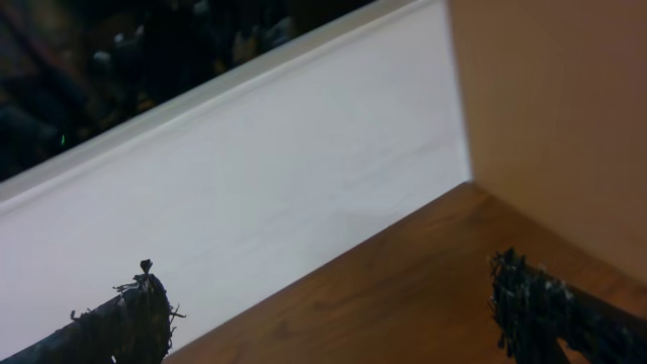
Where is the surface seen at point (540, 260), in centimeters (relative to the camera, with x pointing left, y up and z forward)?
(-32.7, -11.9, 48.4)

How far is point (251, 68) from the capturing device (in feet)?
1.431

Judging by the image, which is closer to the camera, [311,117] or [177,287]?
[311,117]

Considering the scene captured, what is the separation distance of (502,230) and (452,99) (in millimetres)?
236

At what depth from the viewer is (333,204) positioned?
0.574 metres

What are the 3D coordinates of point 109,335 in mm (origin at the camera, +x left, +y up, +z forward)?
(49, -36, 75)

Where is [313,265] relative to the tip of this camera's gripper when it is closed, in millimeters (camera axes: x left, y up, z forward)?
(12, -125, 525)

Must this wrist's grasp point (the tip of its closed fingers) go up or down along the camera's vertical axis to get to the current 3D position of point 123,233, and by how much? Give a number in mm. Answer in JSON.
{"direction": "down", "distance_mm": 38}

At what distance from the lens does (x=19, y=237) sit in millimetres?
402

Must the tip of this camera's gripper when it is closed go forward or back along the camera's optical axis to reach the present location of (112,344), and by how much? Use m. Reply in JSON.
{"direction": "back", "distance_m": 0.017}

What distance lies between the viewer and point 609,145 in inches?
14.15

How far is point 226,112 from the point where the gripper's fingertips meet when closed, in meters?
0.381

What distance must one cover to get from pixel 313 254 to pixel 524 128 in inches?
15.51

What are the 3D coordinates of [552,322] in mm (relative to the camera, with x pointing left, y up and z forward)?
(-49, -30, 69)

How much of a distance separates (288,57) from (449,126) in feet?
1.055

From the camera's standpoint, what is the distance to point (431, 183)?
0.638m

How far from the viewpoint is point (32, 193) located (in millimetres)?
380

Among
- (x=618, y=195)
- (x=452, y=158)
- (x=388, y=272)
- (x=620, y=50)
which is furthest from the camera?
(x=452, y=158)

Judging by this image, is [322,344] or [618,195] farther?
[322,344]

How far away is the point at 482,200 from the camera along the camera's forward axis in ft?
2.005

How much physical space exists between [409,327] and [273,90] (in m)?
0.390

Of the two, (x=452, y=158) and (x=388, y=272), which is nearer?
(x=388, y=272)

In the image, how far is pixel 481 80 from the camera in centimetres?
48.4

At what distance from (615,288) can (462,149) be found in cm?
30.2

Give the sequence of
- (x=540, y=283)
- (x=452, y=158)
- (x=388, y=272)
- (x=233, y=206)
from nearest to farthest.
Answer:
(x=540, y=283)
(x=233, y=206)
(x=388, y=272)
(x=452, y=158)

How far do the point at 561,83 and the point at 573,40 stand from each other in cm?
5.1

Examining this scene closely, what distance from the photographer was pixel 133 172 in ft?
1.379
